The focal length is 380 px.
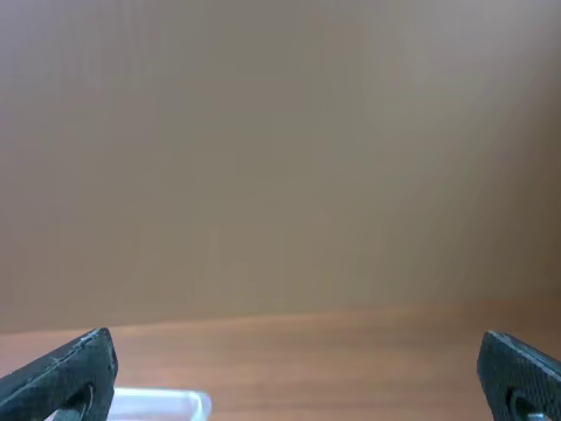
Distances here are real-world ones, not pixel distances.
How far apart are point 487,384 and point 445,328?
1.738 ft

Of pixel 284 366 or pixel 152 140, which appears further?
pixel 152 140

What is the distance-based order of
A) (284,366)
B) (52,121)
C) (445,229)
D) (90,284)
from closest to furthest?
(284,366), (445,229), (52,121), (90,284)

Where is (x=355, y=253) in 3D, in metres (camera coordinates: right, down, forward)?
(0.127, 0.072, 0.630)

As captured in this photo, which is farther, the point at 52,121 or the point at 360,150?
the point at 52,121

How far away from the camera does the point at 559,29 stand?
505 mm

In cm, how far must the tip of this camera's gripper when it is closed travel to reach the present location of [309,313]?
58.7

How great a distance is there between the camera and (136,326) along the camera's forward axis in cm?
70.5

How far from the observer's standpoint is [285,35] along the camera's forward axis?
1.849ft

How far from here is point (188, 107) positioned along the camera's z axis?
609 millimetres

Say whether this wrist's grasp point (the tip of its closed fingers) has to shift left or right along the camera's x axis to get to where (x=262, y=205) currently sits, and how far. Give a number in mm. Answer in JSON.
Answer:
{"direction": "left", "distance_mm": 35}

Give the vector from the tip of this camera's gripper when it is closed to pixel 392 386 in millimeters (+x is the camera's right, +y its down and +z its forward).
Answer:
(130, 180, 358)

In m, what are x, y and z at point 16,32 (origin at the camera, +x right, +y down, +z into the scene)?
(-0.413, -0.281, 0.621)

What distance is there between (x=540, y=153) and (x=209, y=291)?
0.587 metres

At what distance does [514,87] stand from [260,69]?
1.250 ft

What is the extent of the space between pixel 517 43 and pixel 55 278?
0.860 metres

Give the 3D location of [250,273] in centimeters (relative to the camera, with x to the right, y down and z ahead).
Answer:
(-5.0, 10.8, 66.5)

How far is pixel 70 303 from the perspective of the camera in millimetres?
730

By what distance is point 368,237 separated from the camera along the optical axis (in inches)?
24.43

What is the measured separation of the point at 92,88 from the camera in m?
0.624

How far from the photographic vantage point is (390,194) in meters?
0.598

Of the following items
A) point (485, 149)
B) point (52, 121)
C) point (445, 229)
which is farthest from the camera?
point (52, 121)

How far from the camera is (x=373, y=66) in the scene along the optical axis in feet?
1.824

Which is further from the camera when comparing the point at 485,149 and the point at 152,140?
the point at 152,140

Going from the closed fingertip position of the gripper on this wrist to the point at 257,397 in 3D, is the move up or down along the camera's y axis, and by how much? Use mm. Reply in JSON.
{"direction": "down", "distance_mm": 196}

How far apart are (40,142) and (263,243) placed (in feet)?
1.344

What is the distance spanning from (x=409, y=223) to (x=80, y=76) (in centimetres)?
57.9
